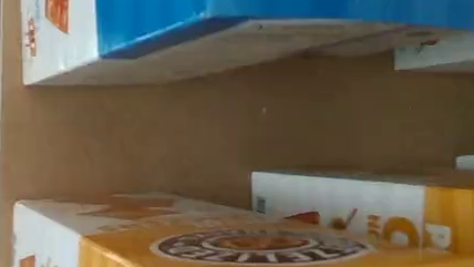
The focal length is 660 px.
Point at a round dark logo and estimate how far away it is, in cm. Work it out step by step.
Position in the image: (223, 246)
Edges: (152, 247), (371, 247)
Size in the image = 371 - 152 = 219 px
Actual size ≈ 5.2 cm
Depth = focal length · actual size / size in the image = 660 · 5.2 / 219 = 15.7 cm
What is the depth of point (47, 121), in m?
0.330
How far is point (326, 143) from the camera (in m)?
0.381
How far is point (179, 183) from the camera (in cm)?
35.0
